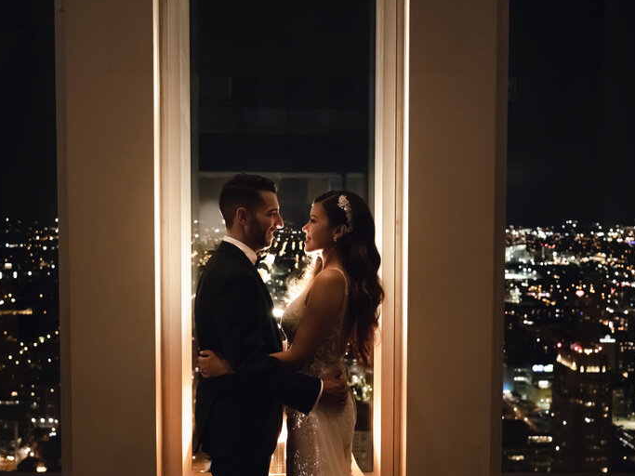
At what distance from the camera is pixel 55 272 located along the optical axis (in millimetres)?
2580

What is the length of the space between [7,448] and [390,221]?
2181mm

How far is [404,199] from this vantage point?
7.70ft

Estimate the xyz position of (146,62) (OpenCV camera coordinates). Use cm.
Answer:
(-70, -71, 220)

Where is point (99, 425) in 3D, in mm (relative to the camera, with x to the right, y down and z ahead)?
(-914, 787, 2183)

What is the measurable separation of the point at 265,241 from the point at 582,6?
2000 millimetres

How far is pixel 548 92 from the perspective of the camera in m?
2.77

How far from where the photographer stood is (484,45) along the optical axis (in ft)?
7.63

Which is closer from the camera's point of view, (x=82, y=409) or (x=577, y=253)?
(x=82, y=409)

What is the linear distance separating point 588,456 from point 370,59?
2.25 m

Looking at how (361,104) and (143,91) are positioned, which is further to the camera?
(361,104)

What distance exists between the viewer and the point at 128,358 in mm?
2189

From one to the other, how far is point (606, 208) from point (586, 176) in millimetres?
190

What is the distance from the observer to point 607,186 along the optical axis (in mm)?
2788

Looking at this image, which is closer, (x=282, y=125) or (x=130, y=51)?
(x=130, y=51)

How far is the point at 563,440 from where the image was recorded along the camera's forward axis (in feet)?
9.07

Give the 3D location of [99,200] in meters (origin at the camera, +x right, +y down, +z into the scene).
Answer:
(-0.90, -0.15, 2.19)

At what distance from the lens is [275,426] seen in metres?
2.09

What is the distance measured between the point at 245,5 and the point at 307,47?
1.18 ft

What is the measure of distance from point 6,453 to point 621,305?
3145mm

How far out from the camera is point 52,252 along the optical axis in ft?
8.49
